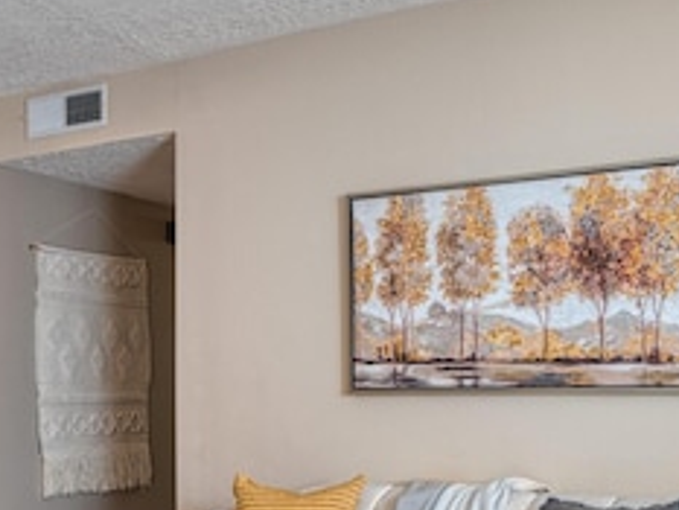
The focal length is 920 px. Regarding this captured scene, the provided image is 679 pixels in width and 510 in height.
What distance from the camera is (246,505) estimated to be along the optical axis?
3.11 m

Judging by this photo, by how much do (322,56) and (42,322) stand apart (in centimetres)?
234

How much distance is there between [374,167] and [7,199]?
236cm

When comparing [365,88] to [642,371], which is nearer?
[642,371]

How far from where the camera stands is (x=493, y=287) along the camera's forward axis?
3.31 m

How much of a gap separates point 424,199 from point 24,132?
2.39 metres

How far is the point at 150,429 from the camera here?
5.83 metres

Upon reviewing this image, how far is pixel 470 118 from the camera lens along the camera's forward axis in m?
3.49

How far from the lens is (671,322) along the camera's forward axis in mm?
2912

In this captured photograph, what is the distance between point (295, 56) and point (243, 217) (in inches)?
27.5

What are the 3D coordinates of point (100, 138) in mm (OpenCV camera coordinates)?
(-1088, -522, 4679)

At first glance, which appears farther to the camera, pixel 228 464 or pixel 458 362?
pixel 228 464

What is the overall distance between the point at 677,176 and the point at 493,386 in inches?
38.4

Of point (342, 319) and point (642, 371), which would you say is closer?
point (642, 371)

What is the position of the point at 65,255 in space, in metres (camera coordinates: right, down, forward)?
(-1.48, 0.03, 5.44)

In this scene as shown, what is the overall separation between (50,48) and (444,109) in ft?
5.96

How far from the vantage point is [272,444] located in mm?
3832

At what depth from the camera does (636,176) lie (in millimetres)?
3048

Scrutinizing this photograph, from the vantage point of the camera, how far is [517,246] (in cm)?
327

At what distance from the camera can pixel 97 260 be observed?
562cm

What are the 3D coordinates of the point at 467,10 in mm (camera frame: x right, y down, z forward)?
(500, -908, 3559)
